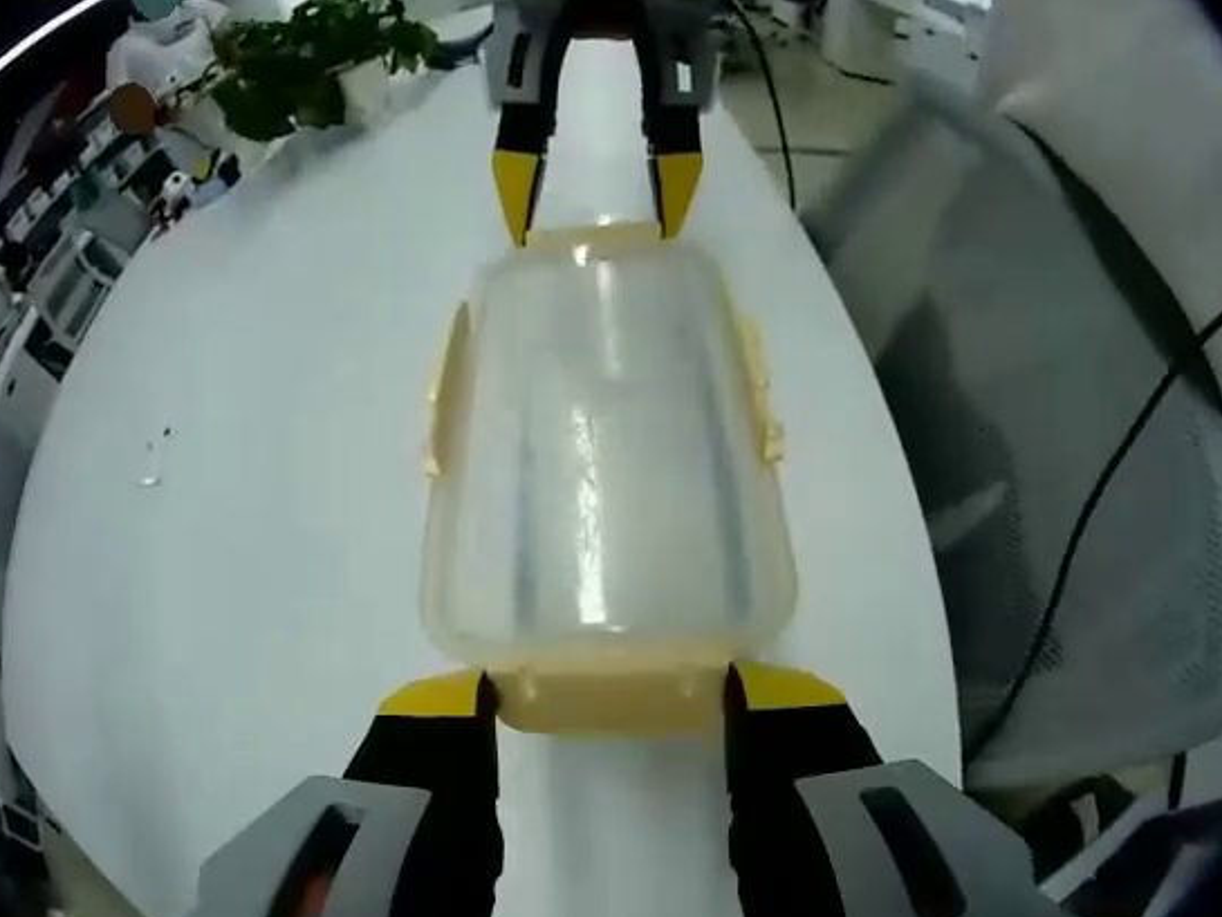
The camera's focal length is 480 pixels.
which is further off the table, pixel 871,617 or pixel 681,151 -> pixel 681,151
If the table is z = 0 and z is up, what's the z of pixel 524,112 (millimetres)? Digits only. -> 153
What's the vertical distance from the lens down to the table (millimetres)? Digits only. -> 230
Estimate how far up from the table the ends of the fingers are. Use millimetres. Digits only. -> 97
